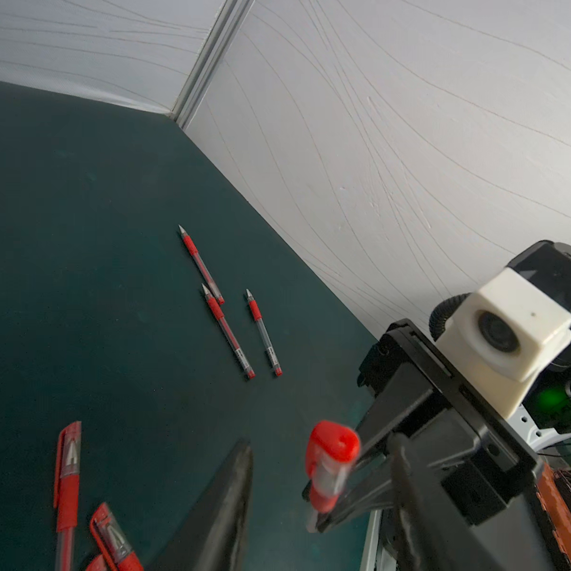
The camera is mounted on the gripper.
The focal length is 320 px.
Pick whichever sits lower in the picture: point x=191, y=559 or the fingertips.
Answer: Point x=191, y=559 is lower in the picture.
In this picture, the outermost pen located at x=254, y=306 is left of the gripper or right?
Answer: Left, that's it.
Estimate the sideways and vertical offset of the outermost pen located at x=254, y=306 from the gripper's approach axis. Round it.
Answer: Shift 10 centimeters to the left and 16 centimeters down.
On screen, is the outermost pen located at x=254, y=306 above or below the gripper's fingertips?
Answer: In the frame, the outermost pen located at x=254, y=306 is above the gripper's fingertips.
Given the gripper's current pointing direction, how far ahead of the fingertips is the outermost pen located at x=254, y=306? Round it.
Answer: The outermost pen located at x=254, y=306 is 33 centimeters ahead.
